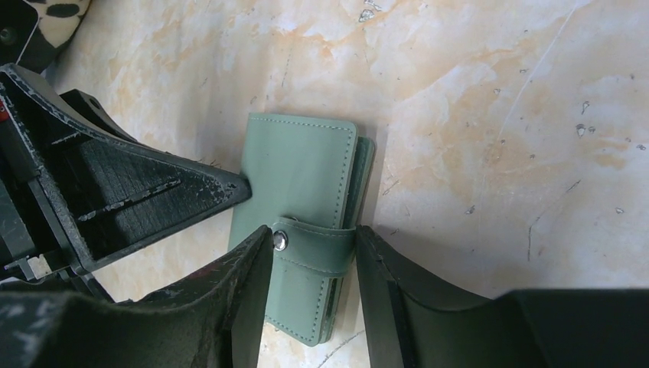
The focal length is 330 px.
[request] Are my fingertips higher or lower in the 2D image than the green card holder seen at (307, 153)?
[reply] Lower.
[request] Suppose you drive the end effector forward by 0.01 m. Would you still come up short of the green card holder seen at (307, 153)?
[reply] Yes.
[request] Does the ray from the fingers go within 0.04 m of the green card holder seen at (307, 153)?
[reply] Yes.
